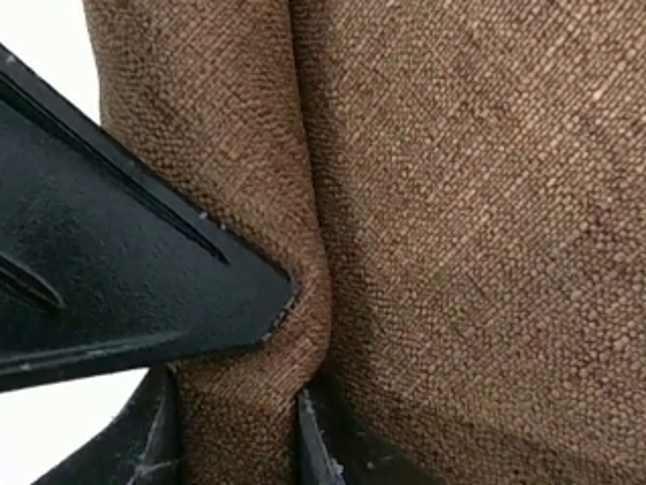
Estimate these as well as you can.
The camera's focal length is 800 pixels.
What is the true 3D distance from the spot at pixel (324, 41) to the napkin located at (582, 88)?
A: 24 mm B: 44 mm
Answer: B: 44 mm
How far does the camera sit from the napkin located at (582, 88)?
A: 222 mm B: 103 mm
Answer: B: 103 mm
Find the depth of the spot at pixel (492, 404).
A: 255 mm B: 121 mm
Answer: B: 121 mm
